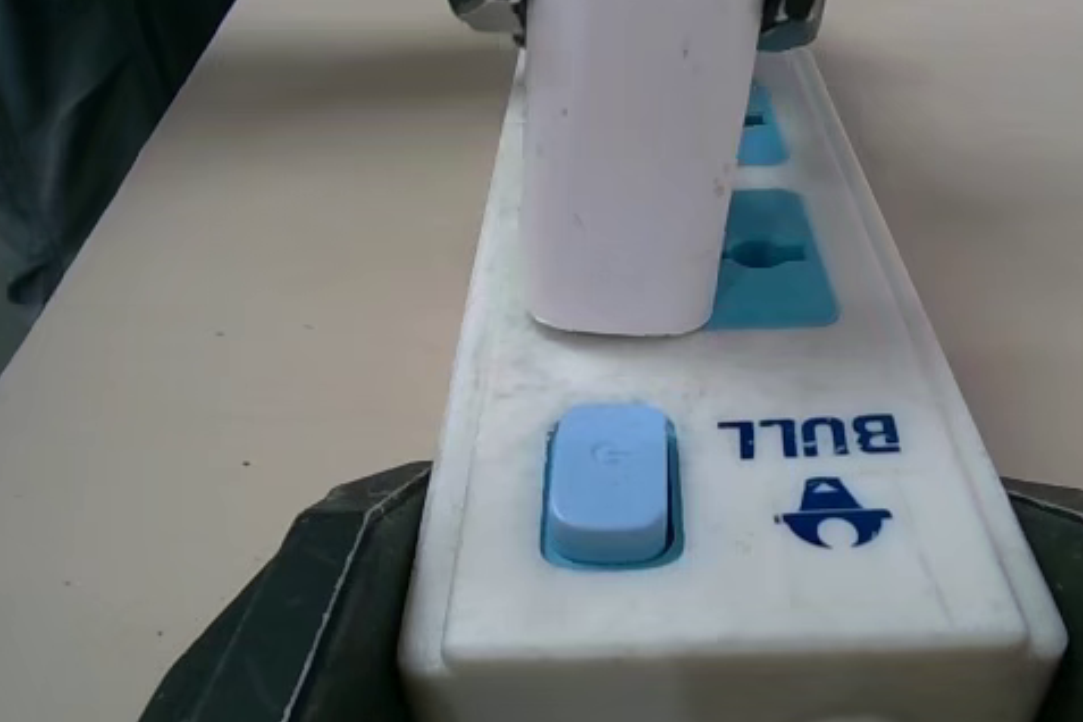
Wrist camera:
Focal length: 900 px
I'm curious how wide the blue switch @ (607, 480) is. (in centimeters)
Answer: Maybe 1.2 centimeters.
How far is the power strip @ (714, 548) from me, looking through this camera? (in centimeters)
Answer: It's 7.9 centimeters away.
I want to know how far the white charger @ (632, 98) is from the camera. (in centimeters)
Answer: 8.3 centimeters from the camera.
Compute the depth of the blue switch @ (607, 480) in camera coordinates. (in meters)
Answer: Close to 0.080 meters.
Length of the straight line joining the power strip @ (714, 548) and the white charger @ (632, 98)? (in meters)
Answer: My estimate is 0.042 meters.
